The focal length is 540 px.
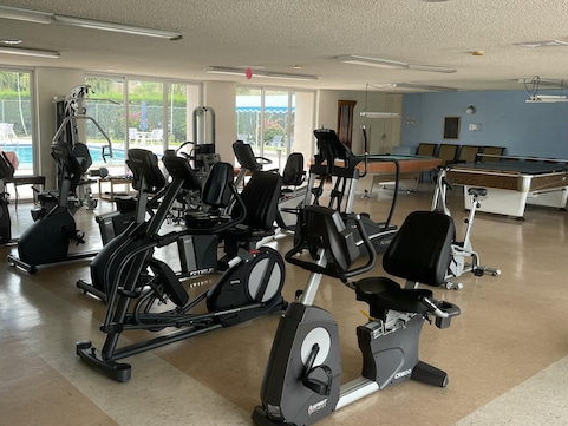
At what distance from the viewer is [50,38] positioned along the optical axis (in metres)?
5.93

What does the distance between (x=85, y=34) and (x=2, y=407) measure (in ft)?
13.2

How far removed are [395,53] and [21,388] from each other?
5.49 meters

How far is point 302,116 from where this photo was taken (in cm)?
1484

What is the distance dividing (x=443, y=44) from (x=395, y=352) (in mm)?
3781

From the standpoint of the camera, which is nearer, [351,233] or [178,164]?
[351,233]

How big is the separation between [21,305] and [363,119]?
40.0ft

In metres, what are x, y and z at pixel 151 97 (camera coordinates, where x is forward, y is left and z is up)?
(11.87, 2.92, 2.55)

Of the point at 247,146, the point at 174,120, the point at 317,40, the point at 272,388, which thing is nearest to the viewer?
the point at 272,388

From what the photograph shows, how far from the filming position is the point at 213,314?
4.05 meters

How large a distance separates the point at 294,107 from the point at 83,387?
12.5m

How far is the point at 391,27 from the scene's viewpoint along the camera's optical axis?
4.88 m

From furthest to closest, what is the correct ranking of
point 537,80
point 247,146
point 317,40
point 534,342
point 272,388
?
point 537,80, point 247,146, point 317,40, point 534,342, point 272,388

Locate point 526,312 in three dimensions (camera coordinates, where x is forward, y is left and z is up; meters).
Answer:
(4.79, -2.08, -0.86)

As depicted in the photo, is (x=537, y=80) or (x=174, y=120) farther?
(x=174, y=120)

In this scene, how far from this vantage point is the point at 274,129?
14.5m

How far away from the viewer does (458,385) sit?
11.1 feet

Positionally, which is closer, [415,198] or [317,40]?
[317,40]

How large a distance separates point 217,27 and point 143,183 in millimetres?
1752

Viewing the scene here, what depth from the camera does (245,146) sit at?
24.4 ft

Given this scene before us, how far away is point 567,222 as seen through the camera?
9.22 m

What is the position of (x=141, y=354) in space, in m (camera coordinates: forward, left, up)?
(3.62, 0.96, -0.95)

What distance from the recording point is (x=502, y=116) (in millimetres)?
13728
